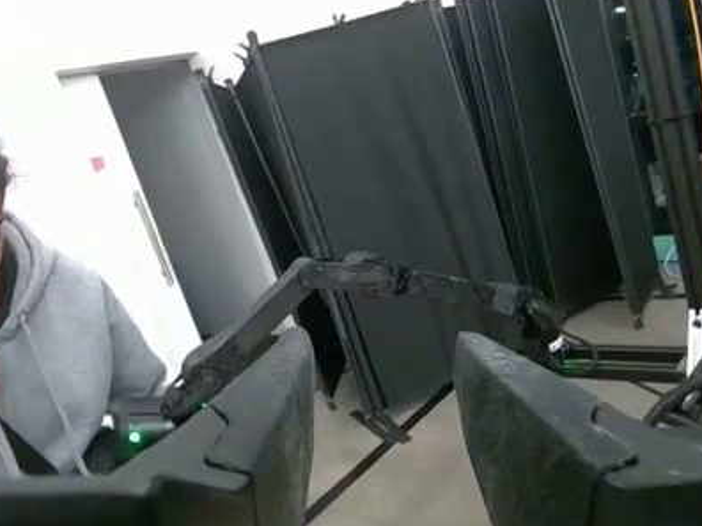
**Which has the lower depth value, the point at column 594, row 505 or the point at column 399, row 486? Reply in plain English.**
Looks like the point at column 594, row 505.

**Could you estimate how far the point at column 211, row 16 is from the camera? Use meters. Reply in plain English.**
It's about 3.26 metres away.

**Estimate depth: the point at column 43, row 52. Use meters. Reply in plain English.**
Its depth is about 2.92 metres.

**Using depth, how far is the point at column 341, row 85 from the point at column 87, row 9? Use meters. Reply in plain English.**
They're about 1.60 metres apart.

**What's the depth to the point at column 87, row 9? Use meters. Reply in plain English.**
Close to 3.05 metres.

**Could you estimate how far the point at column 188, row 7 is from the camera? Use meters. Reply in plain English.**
The point at column 188, row 7 sits about 3.28 metres away.

